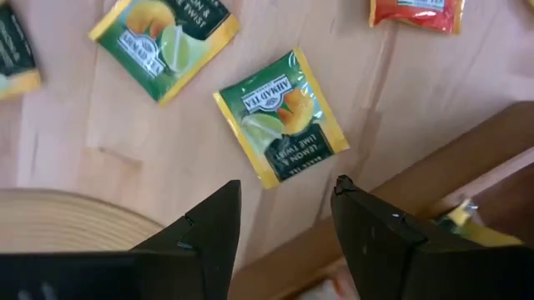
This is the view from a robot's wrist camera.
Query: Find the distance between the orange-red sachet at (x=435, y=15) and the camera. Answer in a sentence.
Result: The camera is 16.7 cm from the orange-red sachet at (x=435, y=15).
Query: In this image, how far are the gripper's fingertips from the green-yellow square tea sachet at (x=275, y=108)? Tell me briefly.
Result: Approximately 8.4 cm.
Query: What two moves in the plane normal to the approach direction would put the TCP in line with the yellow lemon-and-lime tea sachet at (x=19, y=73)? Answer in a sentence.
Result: 17.5 cm left and 4.0 cm up should do it.
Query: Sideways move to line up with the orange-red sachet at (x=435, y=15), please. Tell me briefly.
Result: Just about 9.5 cm right.
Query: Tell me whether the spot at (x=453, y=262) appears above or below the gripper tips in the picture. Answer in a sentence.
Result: In the picture, the spot at (x=453, y=262) is below the gripper tips.
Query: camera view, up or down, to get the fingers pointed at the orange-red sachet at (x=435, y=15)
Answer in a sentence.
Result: Move up in the image.
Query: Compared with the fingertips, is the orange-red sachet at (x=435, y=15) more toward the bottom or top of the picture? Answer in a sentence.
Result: The orange-red sachet at (x=435, y=15) is closer to the top edge than the fingertips.
